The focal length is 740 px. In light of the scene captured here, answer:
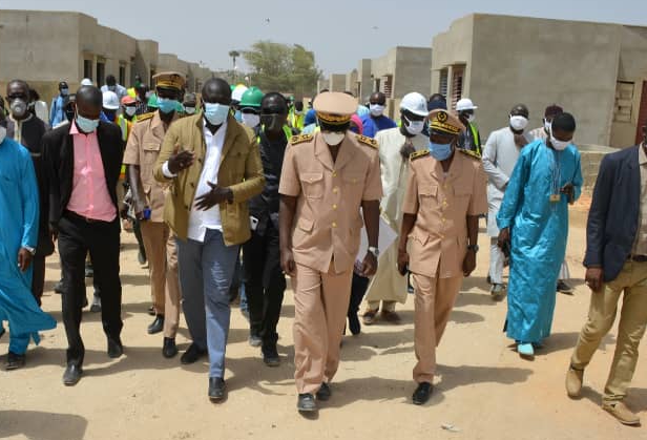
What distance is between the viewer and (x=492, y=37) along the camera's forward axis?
17.1 meters

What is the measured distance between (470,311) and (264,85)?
5690cm

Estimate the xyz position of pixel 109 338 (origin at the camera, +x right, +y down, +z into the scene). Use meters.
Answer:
(-1.56, 0.86, 5.25)

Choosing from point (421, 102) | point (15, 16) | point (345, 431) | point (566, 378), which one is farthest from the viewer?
point (15, 16)

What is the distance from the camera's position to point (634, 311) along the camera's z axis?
178 inches

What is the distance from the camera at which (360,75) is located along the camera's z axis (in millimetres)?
37960

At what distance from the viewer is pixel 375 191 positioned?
14.7 ft

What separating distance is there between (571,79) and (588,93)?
0.62 m

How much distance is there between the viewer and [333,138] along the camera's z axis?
4.30 meters

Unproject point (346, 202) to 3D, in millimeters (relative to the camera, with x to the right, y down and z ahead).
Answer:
(131, -105, 4359)

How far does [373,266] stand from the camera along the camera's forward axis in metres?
4.52

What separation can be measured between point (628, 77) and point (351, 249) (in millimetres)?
17054

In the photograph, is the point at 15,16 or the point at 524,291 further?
the point at 15,16

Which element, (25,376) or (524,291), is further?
(524,291)

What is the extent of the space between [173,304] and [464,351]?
7.58ft

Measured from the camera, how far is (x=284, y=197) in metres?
4.43

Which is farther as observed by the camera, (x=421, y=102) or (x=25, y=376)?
(x=421, y=102)

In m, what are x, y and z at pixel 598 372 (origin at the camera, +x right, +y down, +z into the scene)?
(1.96, 1.09, 5.35)

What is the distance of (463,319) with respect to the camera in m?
6.80

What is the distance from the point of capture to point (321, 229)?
4309 mm

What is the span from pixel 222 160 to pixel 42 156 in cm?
125

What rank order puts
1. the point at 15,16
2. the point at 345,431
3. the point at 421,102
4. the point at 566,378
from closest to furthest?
1. the point at 345,431
2. the point at 566,378
3. the point at 421,102
4. the point at 15,16

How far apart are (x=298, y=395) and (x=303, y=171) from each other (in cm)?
135
